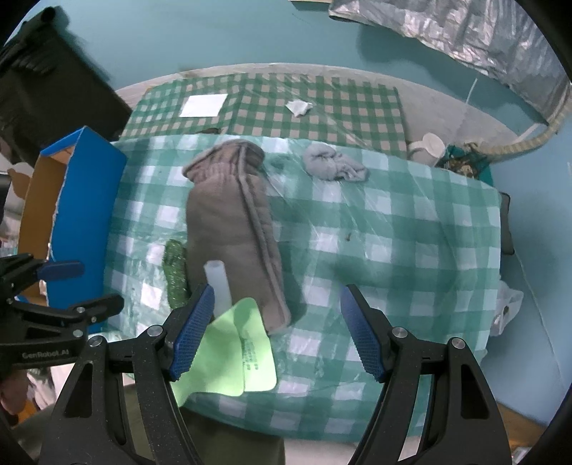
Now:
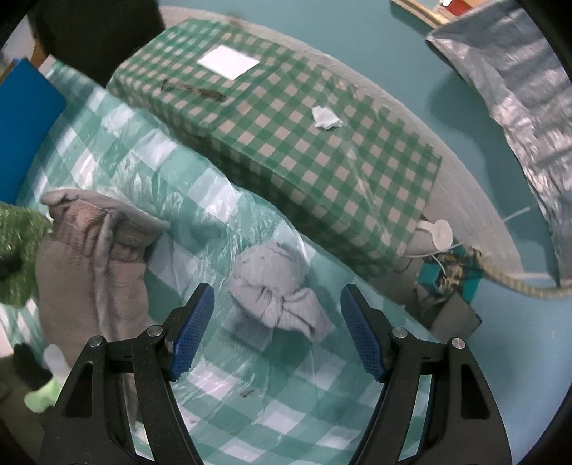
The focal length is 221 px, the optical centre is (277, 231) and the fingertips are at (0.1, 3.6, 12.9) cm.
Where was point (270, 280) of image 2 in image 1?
[323, 149]
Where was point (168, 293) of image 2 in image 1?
[274, 200]
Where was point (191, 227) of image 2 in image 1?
[271, 163]
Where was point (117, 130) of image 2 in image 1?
[193, 147]
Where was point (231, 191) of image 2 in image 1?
[281, 140]
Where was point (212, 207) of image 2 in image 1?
[277, 149]
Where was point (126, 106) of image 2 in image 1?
[189, 135]
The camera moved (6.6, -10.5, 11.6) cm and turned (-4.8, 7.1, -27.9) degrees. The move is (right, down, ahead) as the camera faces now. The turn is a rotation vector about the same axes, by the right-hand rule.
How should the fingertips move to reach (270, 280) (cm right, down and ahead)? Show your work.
Same point in image 1: (323, 149)
Lens distortion: small
Without the rotation = (323, 149) rotated by (4.8, -7.1, 27.9) degrees = (334, 156)
Disparity in y = 156 - 280 = -124 px
Pixels from centre = 156 - 231 = -75 px
Depth = (focal length * move down - pixels from centre * move ahead) / disparity = (221 * (-10.5) - (-75) * 11.6) / (-124) = (-2320.5 - (-870)) / (-124) = -1450.5 / (-124) = 11.7 cm
Right of the camera = (x - centre x) * depth / focal length = (270 - 277) * 11.7 / 221 = -0.4 cm
Down from the camera = (y - centre y) * depth / focal length = (280 - 231) * 11.7 / 221 = 2.6 cm
Offset = (right, down, depth) - fingertips = (-0.4, 2.6, 11.7) - (0.1, 3.6, 12.9) = (-0.5, -1.0, -1.2) cm
Between the fingers? maybe
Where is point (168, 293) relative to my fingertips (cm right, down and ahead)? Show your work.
Same point in image 1: (274, 200)
Lens distortion: large, but it has little effect on this depth
Without the rotation = (274, 200) rotated by (4.8, -7.1, 27.9) degrees = (267, 177)
Disparity in y = 177 - 293 = -116 px
Pixels from centre = 177 - 231 = -54 px
Depth = (focal length * move down - pixels from centre * move ahead) / disparity = (221 * (-10.5) - (-54) * 11.6) / (-116) = (-2320.5 - (-626.4)) / (-116) = -1694.1 / (-116) = 14.6 cm
Right of the camera: about -8.1 cm
Down from the camera: about 4.6 cm
Offset = (right, down, depth) - fingertips = (-8.1, 4.6, 14.6) - (0.1, 3.6, 12.9) = (-8.2, 1.0, 1.7) cm
Between the fingers? no
